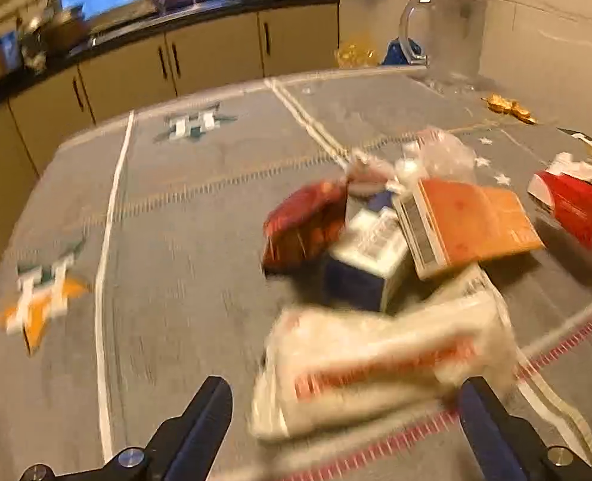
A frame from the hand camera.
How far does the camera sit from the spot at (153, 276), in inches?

Along the camera's viewing axis, the spot at (153, 276) is 9.1 in out.

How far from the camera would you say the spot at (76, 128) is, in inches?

In this image, the depth of the spot at (76, 128) is roughly 51.4 in.

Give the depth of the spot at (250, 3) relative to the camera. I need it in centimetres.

The estimated depth of the spot at (250, 3) from the camera is 124.2 cm.

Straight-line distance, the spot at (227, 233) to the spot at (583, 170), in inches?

The straight-line distance between the spot at (227, 233) and the spot at (583, 170) is 9.6 in.

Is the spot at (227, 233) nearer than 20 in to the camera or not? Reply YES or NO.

YES.

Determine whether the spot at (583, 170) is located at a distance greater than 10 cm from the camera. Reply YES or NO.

YES.

